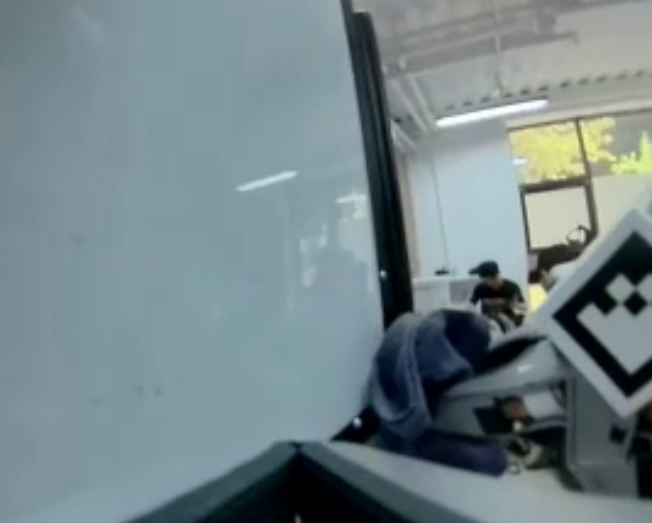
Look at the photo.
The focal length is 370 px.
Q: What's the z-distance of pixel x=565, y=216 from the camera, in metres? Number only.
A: 3.99
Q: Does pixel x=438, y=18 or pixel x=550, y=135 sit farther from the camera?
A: pixel x=550, y=135
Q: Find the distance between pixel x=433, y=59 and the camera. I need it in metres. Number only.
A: 2.74
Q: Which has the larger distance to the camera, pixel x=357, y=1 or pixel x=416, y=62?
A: pixel x=416, y=62
